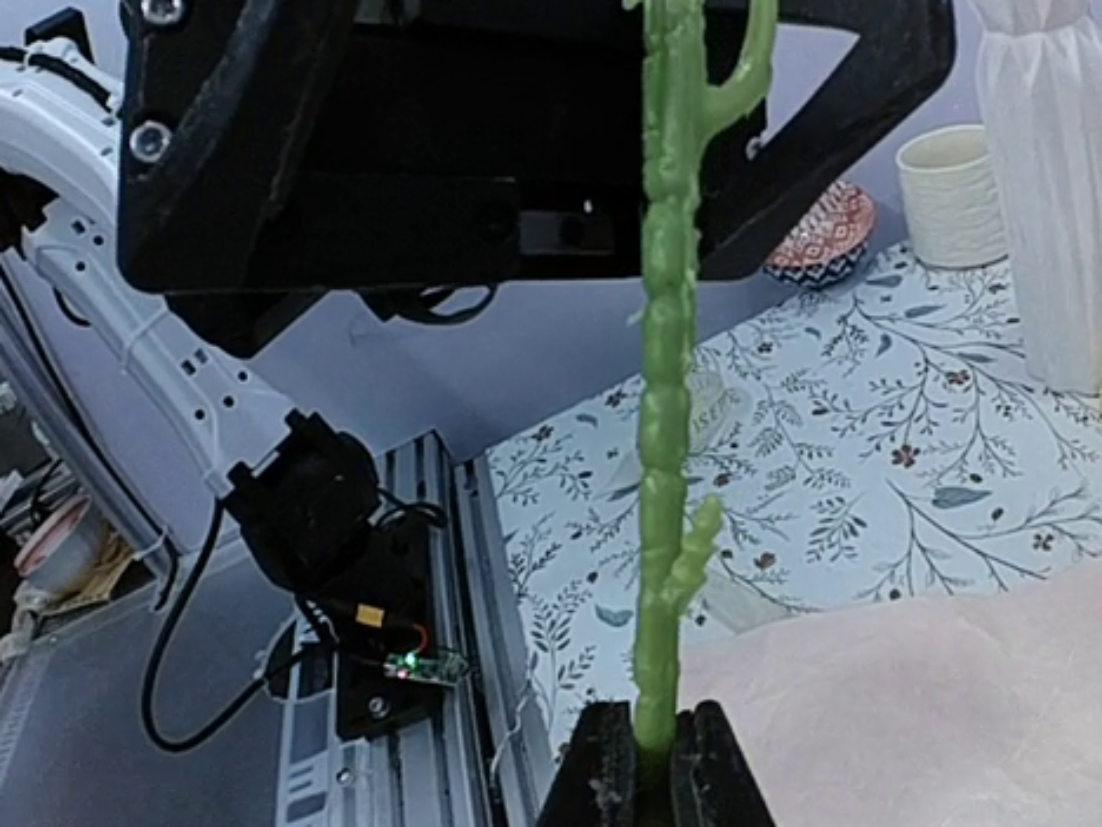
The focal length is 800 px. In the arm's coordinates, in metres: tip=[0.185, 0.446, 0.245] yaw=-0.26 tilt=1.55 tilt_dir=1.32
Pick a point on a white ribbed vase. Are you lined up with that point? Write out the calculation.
White ribbed vase: at (1046, 67)
Going straight down, the gripper lands at: (654, 733)
Offset right in the image ≈ 0.197 m
Offset up in the image ≈ 0.297 m
Image right, in the arm's axes = (cos(yaw), sin(yaw)) = (cos(-0.26), sin(-0.26)) = (0.966, -0.257)
Image up, in the arm's axes = (-sin(yaw), cos(yaw)) = (0.257, 0.966)
Move = offset right × image right + offset up × image up = 0.197 × (0.966, -0.257) + 0.297 × (0.257, 0.966) = (0.267, 0.236) m
Goal = tip + move = (0.185, 0.446) + (0.267, 0.236) = (0.452, 0.682) m
Length of the move = √(0.267² + 0.236²) = 0.356 m
Lined up (within 0.02 m)? 0.356 ≥ 0.02, so no
